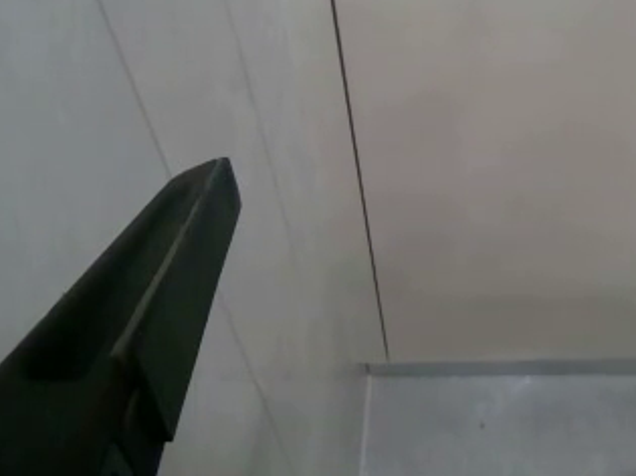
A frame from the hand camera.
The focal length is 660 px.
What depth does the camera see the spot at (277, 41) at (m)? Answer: 0.423m
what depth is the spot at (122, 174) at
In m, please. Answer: 0.224m
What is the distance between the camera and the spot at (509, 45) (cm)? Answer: 42.5cm
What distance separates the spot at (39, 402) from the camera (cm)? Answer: 8.2cm
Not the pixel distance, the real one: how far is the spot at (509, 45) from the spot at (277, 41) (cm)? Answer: 15.4cm
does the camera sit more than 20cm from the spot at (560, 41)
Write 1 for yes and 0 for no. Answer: 1
